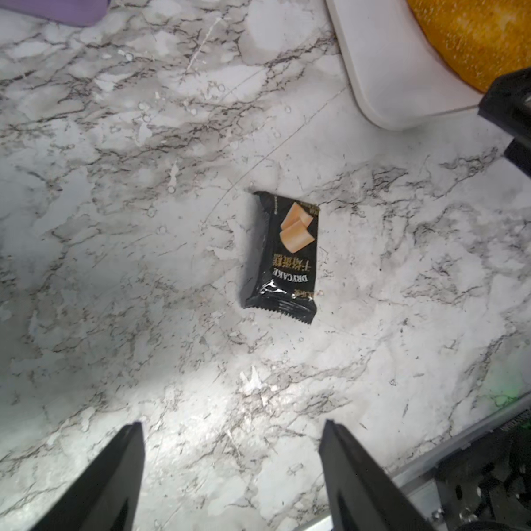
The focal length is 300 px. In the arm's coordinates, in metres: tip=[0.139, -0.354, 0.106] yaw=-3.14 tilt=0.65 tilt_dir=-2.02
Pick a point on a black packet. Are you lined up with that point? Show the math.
Black packet: pixel (282, 292)
Going straight down, the gripper lands at: (179, 373)
Error right in the picture ~ 0.063 m
Error up in the picture ~ 0.047 m
Picture right, in the arm's axes = (cos(yaw), sin(yaw)) = (cos(-3.14), sin(-3.14)) = (-1.000, -0.002)
Picture up, in the arm's axes = (-sin(yaw), cos(yaw)) = (0.002, -1.000)
Move = error right * picture right + error up * picture up = 0.063 * (-1.000, -0.002) + 0.047 * (0.002, -1.000) = (-0.063, -0.047) m
Target = tip + move = (0.139, -0.354) + (-0.063, -0.047) = (0.076, -0.401) m
Length of the move = sqrt((-0.063)**2 + (-0.047)**2) = 0.079 m
Lined up (within 0.02 m)? 0.079 >= 0.02, so no
